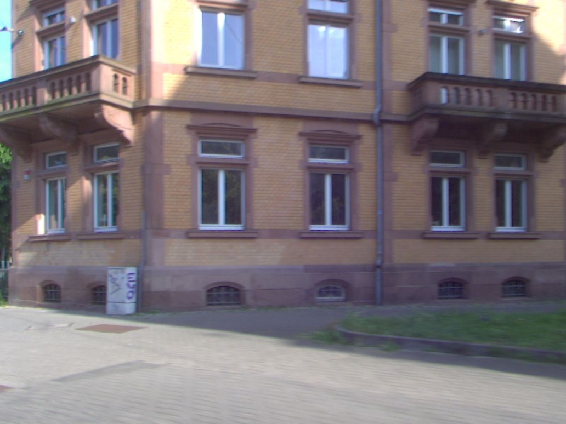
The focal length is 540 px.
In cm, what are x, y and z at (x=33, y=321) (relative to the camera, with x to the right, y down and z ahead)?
(-521, 221, 1148)

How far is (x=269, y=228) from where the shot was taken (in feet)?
43.1

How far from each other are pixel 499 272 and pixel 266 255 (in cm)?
639

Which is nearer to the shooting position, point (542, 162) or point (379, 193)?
point (379, 193)

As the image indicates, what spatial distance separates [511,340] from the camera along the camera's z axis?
683 centimetres

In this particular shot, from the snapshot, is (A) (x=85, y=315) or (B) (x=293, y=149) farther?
(B) (x=293, y=149)

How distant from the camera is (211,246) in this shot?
503 inches

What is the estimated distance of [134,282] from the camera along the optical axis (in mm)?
12482

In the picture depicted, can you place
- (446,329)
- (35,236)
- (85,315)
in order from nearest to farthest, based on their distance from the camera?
(446,329), (85,315), (35,236)

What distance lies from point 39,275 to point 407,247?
973 centimetres

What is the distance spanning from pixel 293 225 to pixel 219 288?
2.30 m

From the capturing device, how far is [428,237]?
13.8 m

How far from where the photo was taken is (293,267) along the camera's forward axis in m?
13.1

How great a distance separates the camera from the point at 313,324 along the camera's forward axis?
9987 mm

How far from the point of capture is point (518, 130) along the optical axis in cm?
1466

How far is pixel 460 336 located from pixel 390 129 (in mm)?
7596

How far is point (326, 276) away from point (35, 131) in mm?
8735

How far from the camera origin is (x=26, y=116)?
45.1 ft

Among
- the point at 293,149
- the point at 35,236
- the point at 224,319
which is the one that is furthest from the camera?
the point at 35,236

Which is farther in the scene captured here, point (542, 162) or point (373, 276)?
point (542, 162)

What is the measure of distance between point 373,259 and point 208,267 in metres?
4.16

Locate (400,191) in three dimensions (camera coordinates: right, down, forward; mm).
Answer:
(3025, -500, 13762)

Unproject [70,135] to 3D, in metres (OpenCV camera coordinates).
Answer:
(-5.26, -1.82, 13.87)
